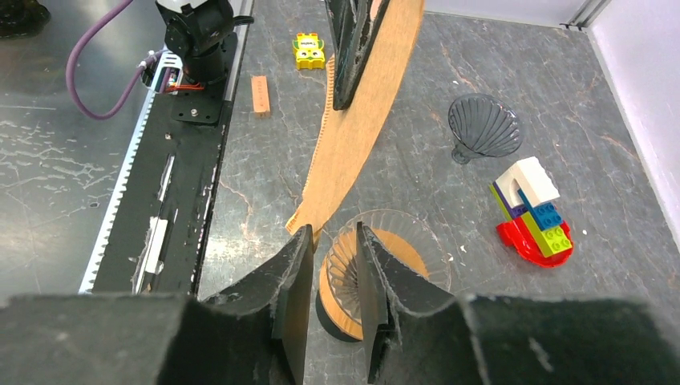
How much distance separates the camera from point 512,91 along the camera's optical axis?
2.090 feet

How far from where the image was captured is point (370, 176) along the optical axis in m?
0.52

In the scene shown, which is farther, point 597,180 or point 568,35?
point 568,35

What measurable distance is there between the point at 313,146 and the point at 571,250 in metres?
0.40

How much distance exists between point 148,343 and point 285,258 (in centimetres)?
7.4

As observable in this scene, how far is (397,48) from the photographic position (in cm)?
12.2

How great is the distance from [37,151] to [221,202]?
26.6cm

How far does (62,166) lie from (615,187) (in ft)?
2.77

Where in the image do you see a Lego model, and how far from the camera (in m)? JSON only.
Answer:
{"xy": [533, 212], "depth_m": 0.464}

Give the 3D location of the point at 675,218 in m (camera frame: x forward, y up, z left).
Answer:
(0.552, -0.040, -0.541)

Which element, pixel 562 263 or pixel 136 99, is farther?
pixel 136 99

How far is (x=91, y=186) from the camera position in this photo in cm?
46.3

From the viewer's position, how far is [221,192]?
0.48 meters

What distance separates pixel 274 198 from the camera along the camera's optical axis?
0.49 meters

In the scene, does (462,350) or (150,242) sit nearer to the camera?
(462,350)

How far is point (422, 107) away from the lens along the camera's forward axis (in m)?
0.59

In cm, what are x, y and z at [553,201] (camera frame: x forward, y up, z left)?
(54.3, -1.3, -34.0)

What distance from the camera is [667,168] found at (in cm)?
58.4

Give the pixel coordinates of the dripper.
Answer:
(409, 255)
